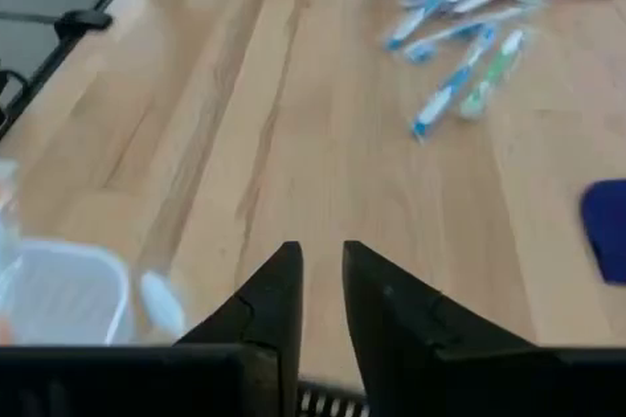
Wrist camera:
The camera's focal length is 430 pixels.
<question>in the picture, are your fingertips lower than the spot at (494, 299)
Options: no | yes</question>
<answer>no</answer>
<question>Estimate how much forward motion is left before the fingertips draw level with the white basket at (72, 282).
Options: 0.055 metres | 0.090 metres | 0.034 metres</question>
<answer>0.090 metres</answer>
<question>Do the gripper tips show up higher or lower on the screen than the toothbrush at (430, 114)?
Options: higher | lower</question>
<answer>lower</answer>
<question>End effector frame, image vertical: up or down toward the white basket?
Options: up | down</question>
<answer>down</answer>
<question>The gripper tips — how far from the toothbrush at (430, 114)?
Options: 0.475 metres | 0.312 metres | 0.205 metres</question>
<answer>0.312 metres</answer>
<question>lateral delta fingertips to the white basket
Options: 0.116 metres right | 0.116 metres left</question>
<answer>0.116 metres left</answer>
